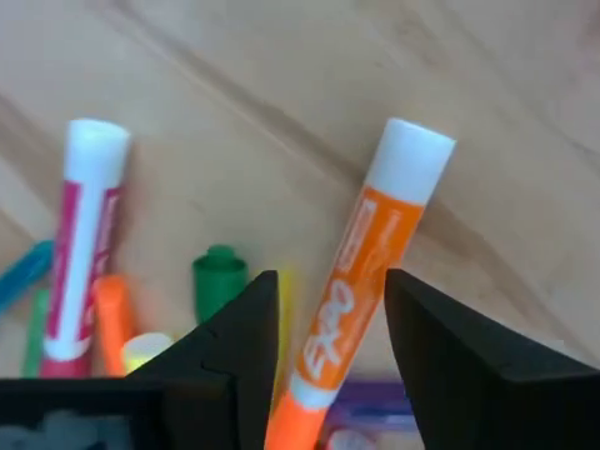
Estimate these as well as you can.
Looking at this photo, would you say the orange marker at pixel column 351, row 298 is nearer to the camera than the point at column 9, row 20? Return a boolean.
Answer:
True
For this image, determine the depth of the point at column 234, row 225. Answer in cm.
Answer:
13.9 centimeters
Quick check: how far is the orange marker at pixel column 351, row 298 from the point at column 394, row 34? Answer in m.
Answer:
0.074 meters
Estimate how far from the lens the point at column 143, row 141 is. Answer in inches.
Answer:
5.5 inches
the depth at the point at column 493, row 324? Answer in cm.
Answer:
7.6 centimeters
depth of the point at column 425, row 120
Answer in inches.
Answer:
4.5 inches
